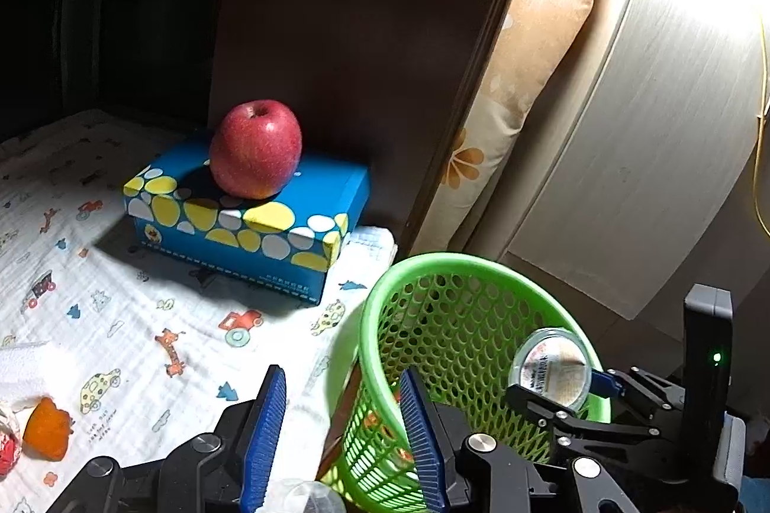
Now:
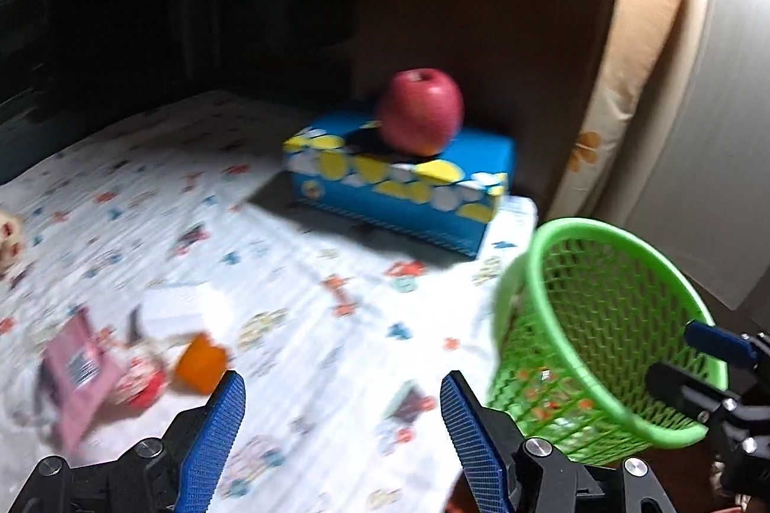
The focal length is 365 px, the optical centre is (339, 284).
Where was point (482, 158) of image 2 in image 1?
[325, 195]
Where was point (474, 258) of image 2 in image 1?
[317, 303]
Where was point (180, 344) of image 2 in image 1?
[28, 408]
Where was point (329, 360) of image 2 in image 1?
[160, 423]
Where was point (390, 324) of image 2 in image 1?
[219, 384]
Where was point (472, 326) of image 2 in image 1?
[305, 383]
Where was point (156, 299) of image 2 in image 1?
[3, 362]
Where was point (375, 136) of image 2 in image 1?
[209, 177]
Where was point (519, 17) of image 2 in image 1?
[385, 35]
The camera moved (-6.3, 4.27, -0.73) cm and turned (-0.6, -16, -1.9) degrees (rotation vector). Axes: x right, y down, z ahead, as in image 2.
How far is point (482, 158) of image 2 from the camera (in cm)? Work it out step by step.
Same point in image 1: (325, 195)
Lens distortion: too large to triangulate
Depth by eye ≈ 33.5 cm
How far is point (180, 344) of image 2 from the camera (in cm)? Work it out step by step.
Same point in image 1: (28, 408)
Lens distortion: too large to triangulate
Depth by eye ≈ 28.5 cm
